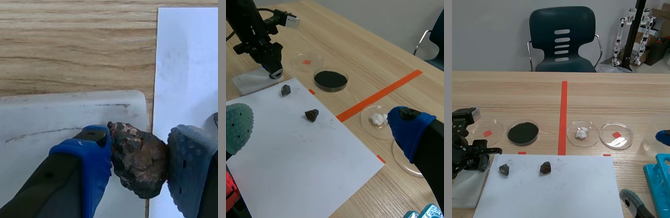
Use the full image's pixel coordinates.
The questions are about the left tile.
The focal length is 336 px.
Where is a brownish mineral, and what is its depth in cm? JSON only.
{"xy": [138, 159], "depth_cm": 12.8}
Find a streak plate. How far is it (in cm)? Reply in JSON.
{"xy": [32, 146], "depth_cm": 11.8}
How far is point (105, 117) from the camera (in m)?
0.119
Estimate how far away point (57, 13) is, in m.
0.115
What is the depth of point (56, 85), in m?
0.125
